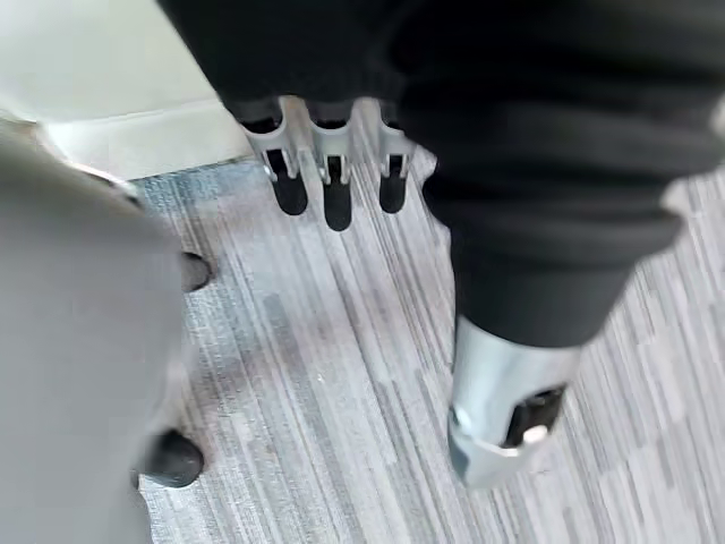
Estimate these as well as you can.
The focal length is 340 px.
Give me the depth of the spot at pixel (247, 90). 83 millimetres
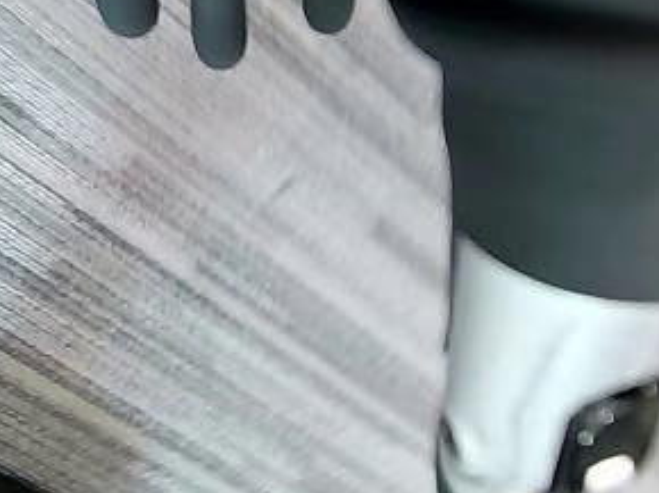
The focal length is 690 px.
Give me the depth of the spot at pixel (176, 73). 537 millimetres
